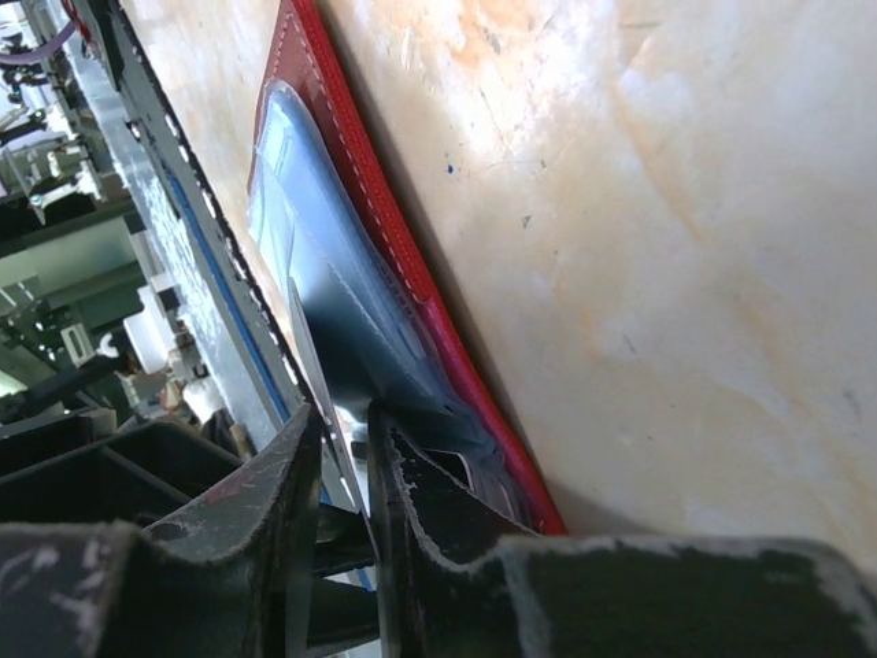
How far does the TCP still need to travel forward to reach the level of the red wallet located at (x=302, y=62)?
2.5 centimetres
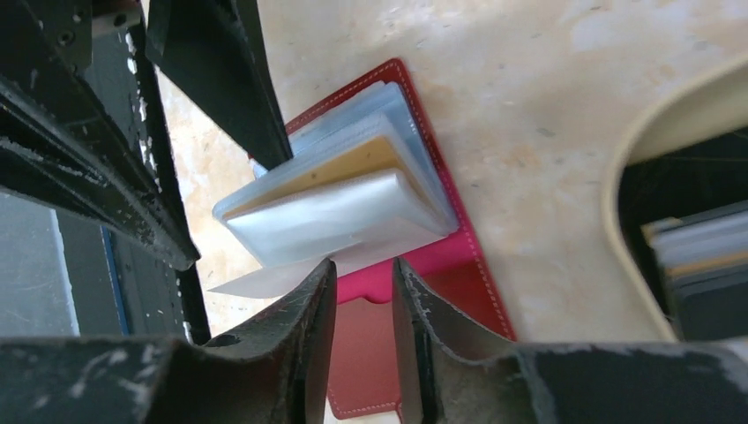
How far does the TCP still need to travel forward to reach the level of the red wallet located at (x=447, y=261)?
1.8 centimetres
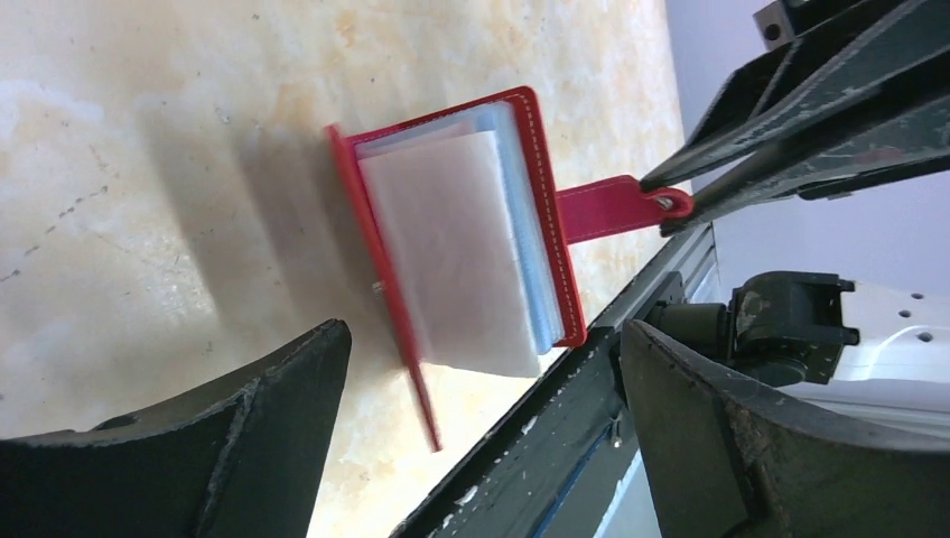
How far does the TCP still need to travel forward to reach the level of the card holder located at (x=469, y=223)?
3.1 centimetres
